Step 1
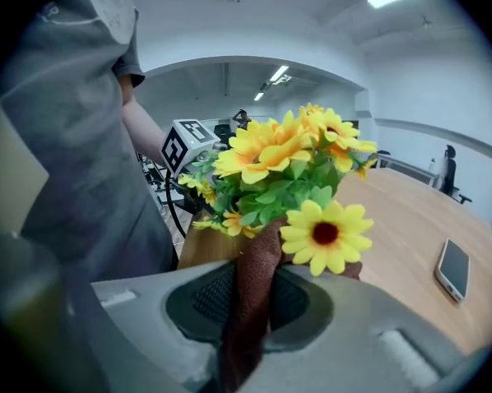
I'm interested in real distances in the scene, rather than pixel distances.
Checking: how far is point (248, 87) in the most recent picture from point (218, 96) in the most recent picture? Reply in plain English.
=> Just about 1.56 m.
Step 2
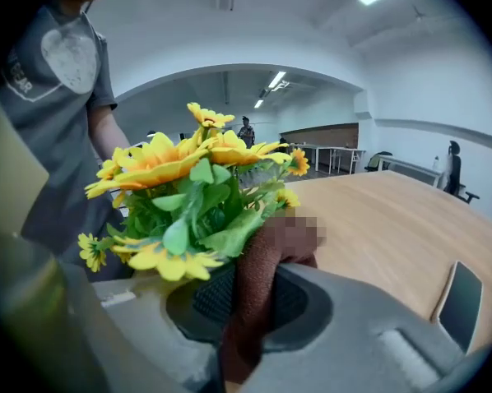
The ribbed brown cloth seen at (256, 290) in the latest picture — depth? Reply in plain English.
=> The depth is 0.09 m.
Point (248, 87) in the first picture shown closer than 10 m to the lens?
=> Yes
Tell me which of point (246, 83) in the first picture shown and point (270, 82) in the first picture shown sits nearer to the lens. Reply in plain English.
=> Point (270, 82) in the first picture shown, by the look of it.
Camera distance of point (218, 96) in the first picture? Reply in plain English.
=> Close to 5.04 m.
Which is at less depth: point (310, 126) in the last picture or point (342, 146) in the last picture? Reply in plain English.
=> Point (342, 146) in the last picture is closer.
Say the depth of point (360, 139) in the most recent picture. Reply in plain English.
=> 2.12 m.
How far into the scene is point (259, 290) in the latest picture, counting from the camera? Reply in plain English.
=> The camera is 0.09 m from point (259, 290) in the latest picture.
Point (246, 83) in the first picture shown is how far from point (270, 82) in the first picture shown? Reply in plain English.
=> Somewhere around 1.56 m.
